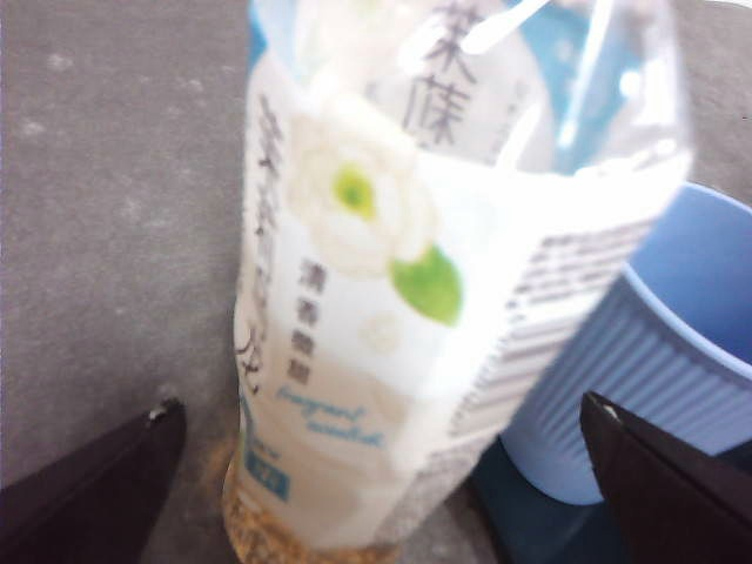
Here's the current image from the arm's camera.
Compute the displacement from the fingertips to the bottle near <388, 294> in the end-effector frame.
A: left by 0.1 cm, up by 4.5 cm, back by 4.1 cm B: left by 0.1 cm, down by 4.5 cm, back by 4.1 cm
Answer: A
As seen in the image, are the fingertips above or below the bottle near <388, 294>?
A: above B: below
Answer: B
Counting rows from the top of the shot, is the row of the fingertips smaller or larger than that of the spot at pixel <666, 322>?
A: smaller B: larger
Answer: B
